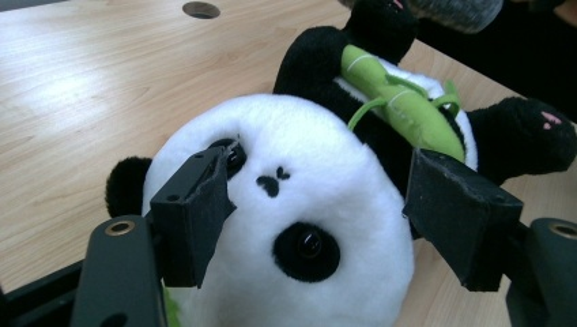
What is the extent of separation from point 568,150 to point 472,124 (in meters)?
0.05

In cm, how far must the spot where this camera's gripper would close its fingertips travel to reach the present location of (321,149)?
1.8

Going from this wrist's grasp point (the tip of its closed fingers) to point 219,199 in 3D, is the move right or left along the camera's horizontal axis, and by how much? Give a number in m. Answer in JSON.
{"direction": "left", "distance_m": 0.031}

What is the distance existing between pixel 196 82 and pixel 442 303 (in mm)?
285

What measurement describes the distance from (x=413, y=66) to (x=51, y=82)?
42.0 centimetres

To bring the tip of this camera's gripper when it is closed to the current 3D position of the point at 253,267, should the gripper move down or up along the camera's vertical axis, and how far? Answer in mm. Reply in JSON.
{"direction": "down", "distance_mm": 40}

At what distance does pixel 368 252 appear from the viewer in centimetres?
12.4

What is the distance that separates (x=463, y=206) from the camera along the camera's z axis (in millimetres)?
74

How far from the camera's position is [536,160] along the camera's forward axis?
6.42 inches

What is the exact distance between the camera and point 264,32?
39.1 cm

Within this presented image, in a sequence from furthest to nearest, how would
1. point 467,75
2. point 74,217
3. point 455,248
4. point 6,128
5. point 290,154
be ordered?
point 467,75, point 6,128, point 74,217, point 290,154, point 455,248

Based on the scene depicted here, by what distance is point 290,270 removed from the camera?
0.393 ft

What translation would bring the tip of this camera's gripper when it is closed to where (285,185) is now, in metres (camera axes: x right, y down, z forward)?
(-0.011, 0.007, 0.012)

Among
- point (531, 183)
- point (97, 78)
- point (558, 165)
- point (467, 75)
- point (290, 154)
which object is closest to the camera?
point (290, 154)

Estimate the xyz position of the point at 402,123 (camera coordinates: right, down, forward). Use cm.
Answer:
(5.3, -1.9, 13.9)

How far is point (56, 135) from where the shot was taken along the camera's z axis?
22.5cm

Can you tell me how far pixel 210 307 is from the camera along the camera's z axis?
11.9 centimetres

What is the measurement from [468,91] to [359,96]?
1.057 feet

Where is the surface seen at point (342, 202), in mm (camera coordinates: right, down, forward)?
(22, 16, 123)

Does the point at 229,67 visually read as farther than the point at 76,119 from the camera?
Yes

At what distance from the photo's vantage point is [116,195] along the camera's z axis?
149mm

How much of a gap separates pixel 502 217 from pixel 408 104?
8.4 centimetres

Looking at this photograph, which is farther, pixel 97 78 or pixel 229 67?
pixel 229 67

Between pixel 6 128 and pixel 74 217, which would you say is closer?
pixel 74 217

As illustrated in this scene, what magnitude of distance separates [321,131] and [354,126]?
0.081 feet

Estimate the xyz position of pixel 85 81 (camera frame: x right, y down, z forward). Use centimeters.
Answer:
(-18.6, -7.5, 26.7)

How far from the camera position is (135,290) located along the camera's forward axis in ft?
0.17
